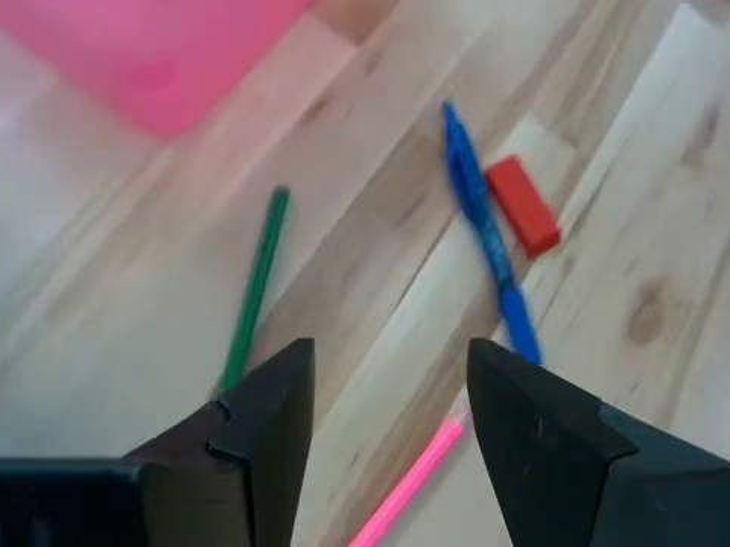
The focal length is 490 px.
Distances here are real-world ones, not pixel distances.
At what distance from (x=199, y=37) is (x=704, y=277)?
0.938ft

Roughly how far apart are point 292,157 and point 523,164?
0.390 feet

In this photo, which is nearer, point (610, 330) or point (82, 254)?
point (82, 254)

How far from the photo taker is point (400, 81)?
0.25 meters

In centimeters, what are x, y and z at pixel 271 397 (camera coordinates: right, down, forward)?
(-1.4, 1.9, 7.5)

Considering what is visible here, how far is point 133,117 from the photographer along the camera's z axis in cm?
21.3

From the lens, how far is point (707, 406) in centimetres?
24.6

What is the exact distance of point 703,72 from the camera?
0.993 ft

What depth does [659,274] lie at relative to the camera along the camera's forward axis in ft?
0.85

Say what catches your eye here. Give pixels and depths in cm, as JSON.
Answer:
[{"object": "green stick", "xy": [253, 287], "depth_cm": 20.7}]

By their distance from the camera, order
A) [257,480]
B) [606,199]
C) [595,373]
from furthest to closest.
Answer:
[606,199] > [595,373] > [257,480]

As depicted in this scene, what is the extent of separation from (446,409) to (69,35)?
235mm

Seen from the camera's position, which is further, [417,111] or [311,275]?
[417,111]

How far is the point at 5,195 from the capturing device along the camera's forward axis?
0.642 feet

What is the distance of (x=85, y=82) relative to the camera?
8.36 inches

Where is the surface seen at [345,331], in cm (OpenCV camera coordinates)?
(-0.8, 2.6, 21.4)

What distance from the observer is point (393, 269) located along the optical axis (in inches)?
8.90

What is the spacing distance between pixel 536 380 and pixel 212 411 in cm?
5.3
